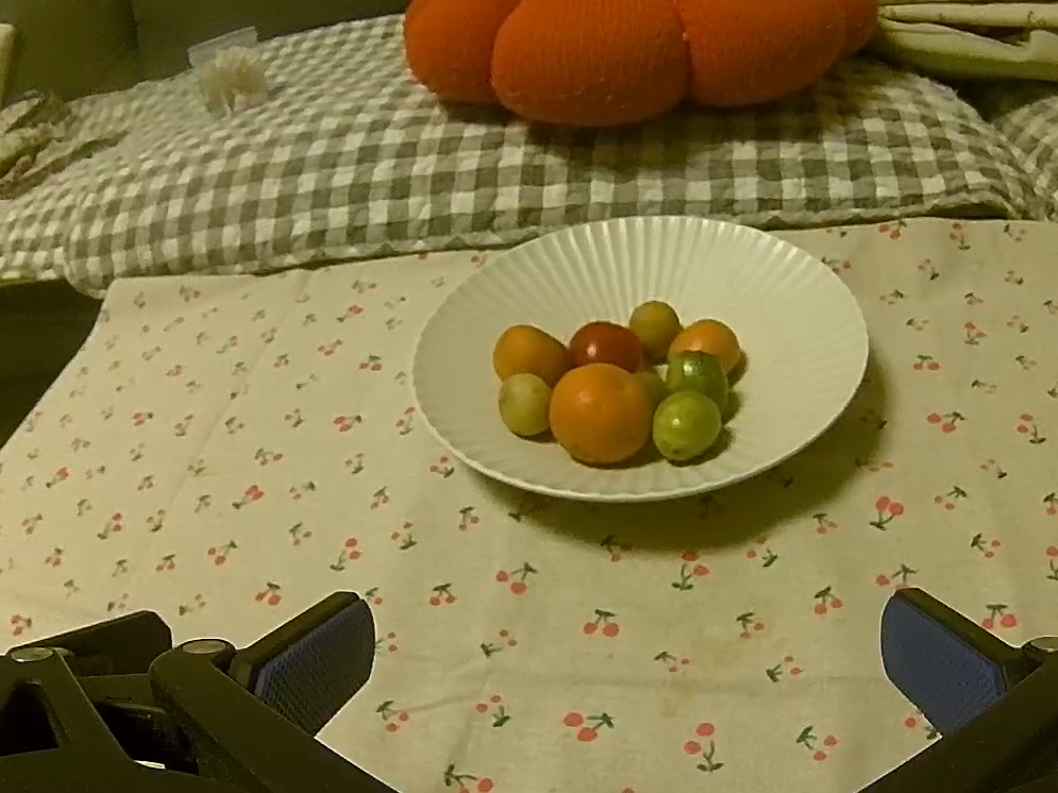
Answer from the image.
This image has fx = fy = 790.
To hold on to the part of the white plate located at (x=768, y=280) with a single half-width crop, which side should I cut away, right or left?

left

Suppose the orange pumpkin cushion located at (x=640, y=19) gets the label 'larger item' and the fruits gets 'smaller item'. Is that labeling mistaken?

no

